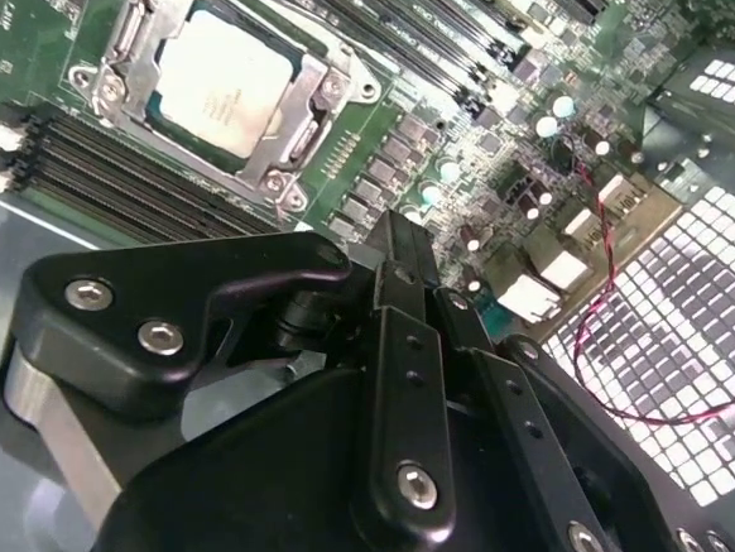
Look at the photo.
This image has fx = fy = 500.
The cpu seen at (x=221, y=75) sits 7.1 inches from the camera.
The estimated depth of the surface at (x=445, y=364) from the camera is 4.4 inches.
Looking at the surface at (x=365, y=527) and the surface at (x=517, y=41), the camera sits closer to the surface at (x=365, y=527).
The surface at (x=49, y=92) is farther from the camera than the surface at (x=292, y=457) by 4.8 inches.
The image puts the surface at (x=459, y=257) at a depth of 9.3 inches.
The surface at (x=233, y=102) appears at a camera distance of 7.4 inches.
The cpu seen at (x=221, y=75) and the surface at (x=445, y=364) are 5.4 inches apart.
The estimated distance from the surface at (x=233, y=102) to the surface at (x=49, y=92) is 2.9 inches.
